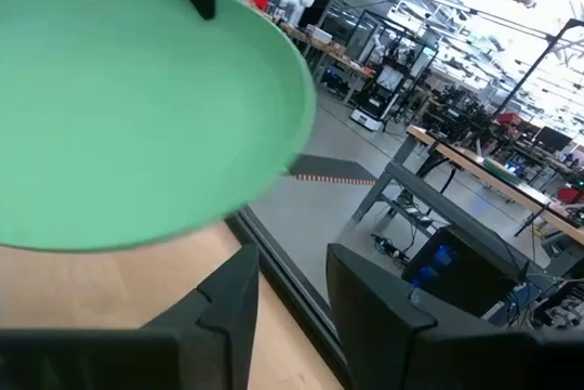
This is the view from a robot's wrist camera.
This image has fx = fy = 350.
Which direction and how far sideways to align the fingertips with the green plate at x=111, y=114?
109 mm to the left or so.
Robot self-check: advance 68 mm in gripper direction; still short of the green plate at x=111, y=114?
yep
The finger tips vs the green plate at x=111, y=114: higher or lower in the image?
In the image, the finger tips appear lower than the green plate at x=111, y=114.
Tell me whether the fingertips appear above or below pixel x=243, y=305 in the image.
The fingertips appear above pixel x=243, y=305 in the image.
